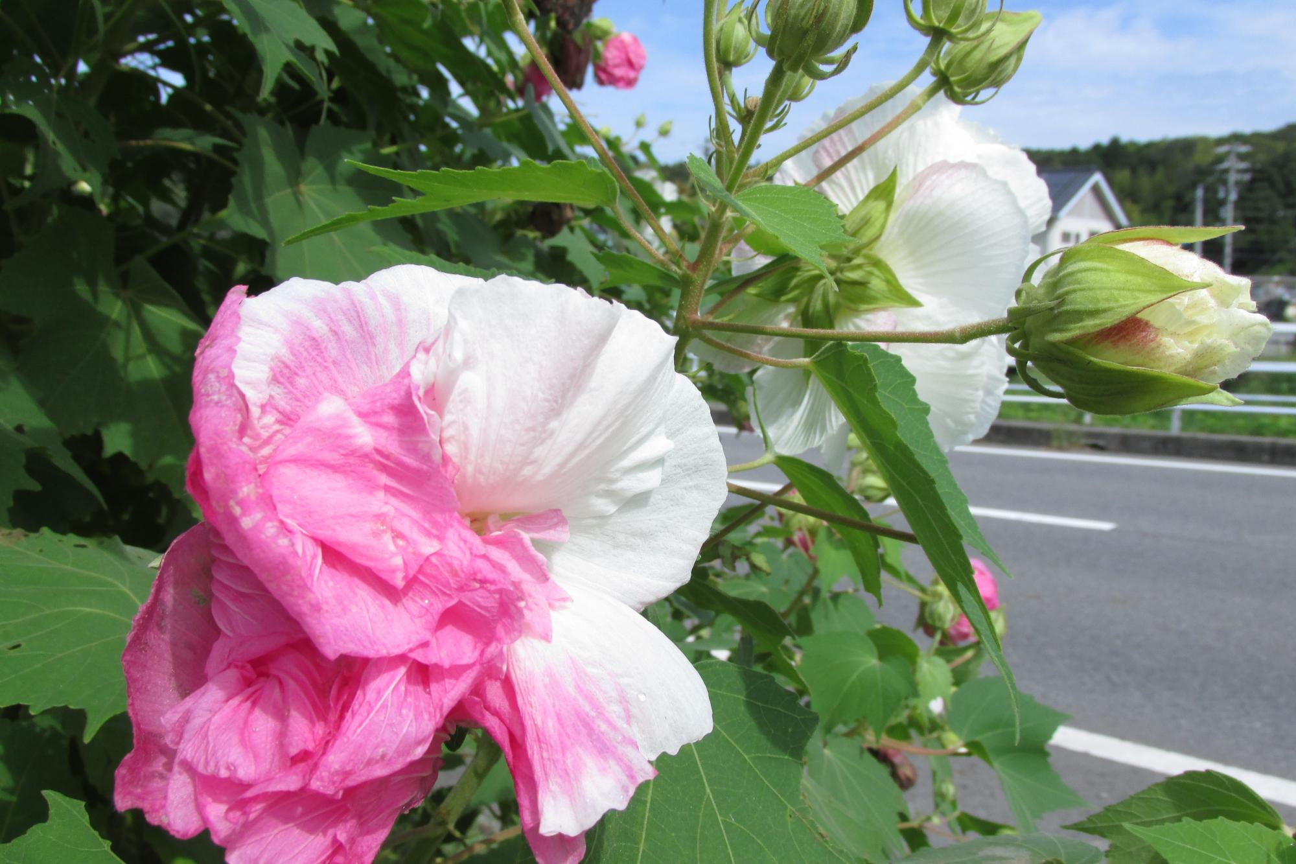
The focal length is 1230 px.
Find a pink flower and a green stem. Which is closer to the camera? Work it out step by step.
Pink flower: pixel (424, 560), depth ~ 21.0 cm
Green stem: pixel (862, 334), depth ~ 26.6 cm
Compare the depths: 21.0 < 26.6
Answer: pink flower
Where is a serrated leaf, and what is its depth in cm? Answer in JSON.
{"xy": [914, 472], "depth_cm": 26.9}
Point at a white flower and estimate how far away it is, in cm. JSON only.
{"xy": [926, 258], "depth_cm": 33.2}
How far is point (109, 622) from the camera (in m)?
0.319
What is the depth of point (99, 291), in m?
0.433
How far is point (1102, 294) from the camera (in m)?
0.262
